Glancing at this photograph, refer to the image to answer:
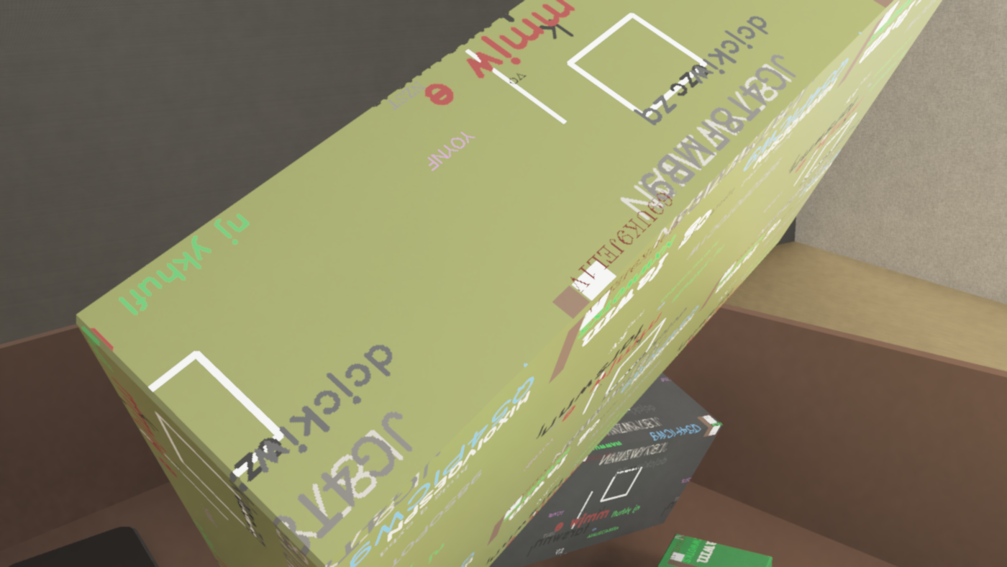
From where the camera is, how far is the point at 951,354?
2511 millimetres

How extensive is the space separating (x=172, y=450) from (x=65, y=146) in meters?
2.493

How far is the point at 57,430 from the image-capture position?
517mm

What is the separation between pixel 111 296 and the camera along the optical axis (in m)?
0.138

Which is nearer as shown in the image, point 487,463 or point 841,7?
point 487,463

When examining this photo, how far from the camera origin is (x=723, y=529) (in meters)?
0.496

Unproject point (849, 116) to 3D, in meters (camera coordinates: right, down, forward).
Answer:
(0.112, -0.054, 0.287)

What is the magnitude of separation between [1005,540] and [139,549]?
44.1cm

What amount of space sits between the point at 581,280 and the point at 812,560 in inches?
14.88

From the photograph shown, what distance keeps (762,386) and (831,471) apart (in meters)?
0.056

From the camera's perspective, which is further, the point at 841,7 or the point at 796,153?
the point at 796,153

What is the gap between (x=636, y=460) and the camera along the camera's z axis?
16.35 inches

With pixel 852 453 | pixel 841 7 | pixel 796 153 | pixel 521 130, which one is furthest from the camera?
pixel 852 453

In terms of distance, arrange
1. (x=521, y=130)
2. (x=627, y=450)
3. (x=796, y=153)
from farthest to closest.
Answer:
1. (x=627, y=450)
2. (x=796, y=153)
3. (x=521, y=130)

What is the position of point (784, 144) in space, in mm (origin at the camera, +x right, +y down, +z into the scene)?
(66, -33, 209)

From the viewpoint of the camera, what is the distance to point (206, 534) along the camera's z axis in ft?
0.723

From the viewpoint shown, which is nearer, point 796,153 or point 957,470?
point 796,153

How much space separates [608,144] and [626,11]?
3.7 centimetres

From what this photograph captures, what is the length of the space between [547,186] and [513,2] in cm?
280.6

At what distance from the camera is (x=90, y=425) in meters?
0.530

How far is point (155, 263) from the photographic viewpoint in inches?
5.58

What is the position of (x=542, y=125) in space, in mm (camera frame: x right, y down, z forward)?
(7, -30, 167)

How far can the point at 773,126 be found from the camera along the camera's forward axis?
18.0cm
